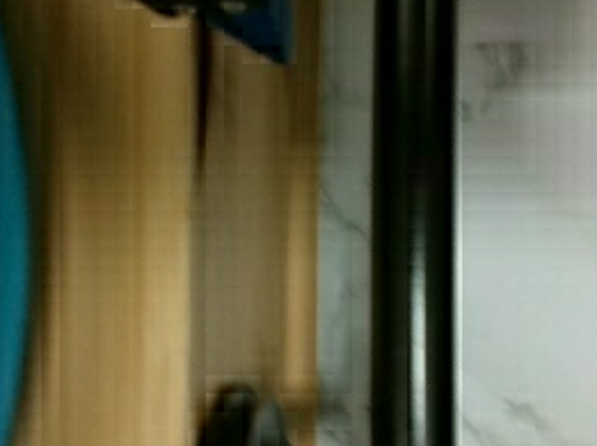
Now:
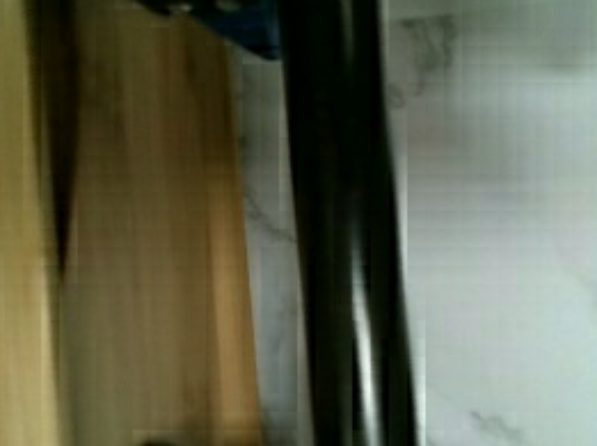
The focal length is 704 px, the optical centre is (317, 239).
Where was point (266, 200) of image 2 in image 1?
[338, 193]
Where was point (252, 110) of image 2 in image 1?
[333, 113]
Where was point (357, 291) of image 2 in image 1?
[417, 273]
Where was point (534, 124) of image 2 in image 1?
[585, 146]
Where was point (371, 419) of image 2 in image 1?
[420, 380]
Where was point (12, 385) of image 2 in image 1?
[154, 313]
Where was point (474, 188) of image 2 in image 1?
[526, 199]
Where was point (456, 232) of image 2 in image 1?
[505, 236]
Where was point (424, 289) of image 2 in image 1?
[472, 285]
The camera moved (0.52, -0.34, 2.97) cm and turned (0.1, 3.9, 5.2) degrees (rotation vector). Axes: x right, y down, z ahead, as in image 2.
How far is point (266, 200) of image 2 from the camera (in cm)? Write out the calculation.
Match in image 1: (338, 193)
Lens distortion: small
Corrected for the turn = (338, 193) rotated by (-0.1, -3.9, -5.2) degrees = (286, 195)
Disparity in x = 286 - 266 = 20 px
Pixels from centre = 286 - 317 = -31 px
Depth = (focal length * move right - pixels from centre * move ahead) / disparity = (704 * 0.52 - (-31) * 2.97) / 20 = (366.08 - (-92.07)) / 20 = 458.15 / 20 = 22.9 cm
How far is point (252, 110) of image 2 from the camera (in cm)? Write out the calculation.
Match in image 1: (333, 113)
Lens distortion: small
Corrected for the turn = (333, 113) rotated by (-0.1, -3.9, -5.2) degrees = (274, 115)
Disparity in x = 274 - 252 = 22 px
Pixels from centre = 274 - 317 = -43 px
Depth = (focal length * move right - pixels from centre * move ahead) / disparity = (704 * 0.52 - (-43) * 2.97) / 22 = (366.08 - (-127.71)) / 22 = 493.79 / 22 = 22.4 cm
